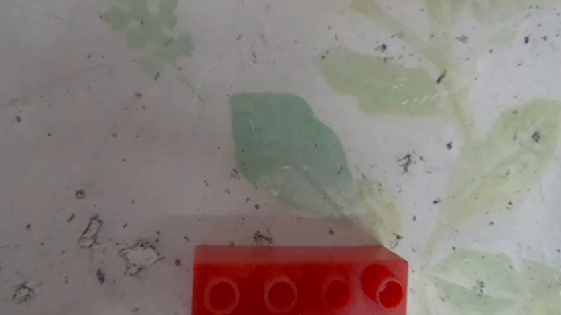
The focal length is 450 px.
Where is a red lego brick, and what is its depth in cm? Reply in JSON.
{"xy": [294, 311], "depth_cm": 12.9}
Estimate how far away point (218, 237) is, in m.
0.145
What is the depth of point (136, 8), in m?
0.139
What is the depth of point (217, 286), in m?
0.124
